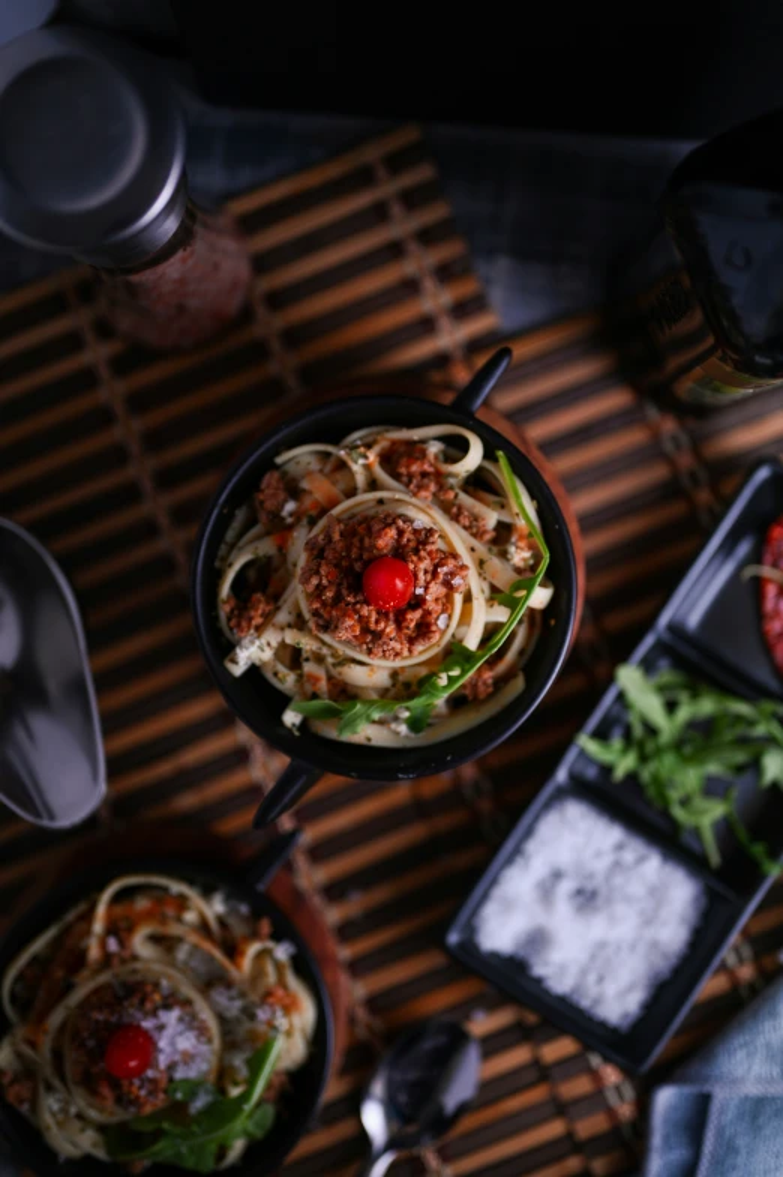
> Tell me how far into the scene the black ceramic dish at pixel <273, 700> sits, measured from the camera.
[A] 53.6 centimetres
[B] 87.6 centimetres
A
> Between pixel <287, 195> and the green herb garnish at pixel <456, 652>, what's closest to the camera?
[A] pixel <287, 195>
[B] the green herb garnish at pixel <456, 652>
B
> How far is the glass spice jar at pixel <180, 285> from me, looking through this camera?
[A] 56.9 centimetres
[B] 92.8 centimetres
A
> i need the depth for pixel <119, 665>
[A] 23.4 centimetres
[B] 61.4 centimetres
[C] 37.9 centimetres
B
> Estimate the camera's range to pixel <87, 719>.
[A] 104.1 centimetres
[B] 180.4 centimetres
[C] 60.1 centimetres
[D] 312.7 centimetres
C
